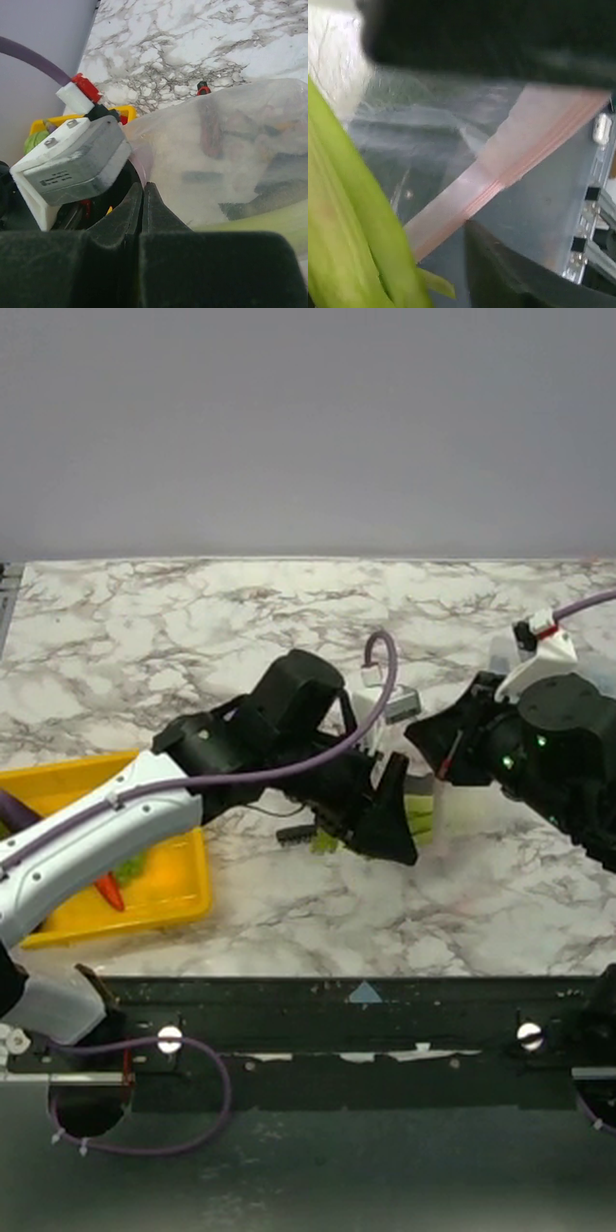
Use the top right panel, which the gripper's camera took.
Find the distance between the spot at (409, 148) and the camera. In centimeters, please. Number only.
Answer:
43.6
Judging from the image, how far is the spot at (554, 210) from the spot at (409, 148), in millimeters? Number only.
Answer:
364
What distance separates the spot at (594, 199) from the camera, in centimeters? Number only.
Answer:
78.5
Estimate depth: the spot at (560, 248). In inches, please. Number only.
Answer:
28.2
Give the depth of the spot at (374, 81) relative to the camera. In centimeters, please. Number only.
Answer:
40.0
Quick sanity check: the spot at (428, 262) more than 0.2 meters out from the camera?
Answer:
Yes.
